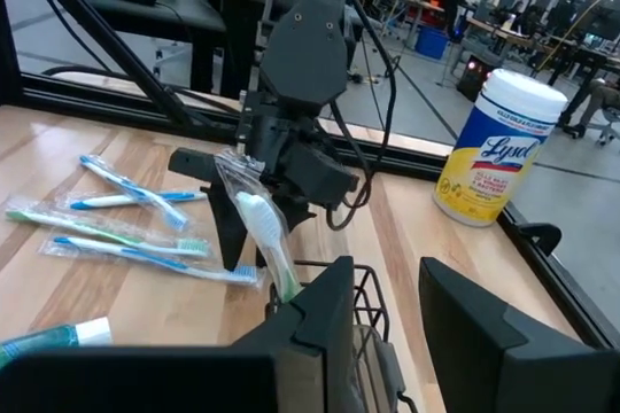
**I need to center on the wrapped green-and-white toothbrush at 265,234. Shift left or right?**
left

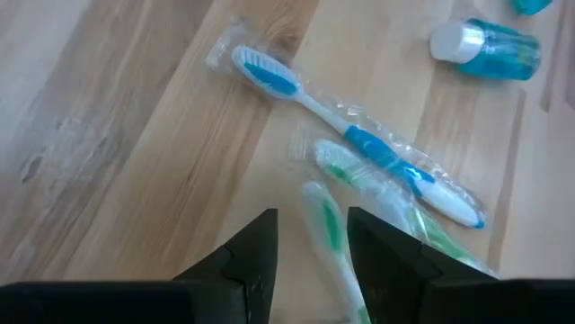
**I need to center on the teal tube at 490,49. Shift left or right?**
right

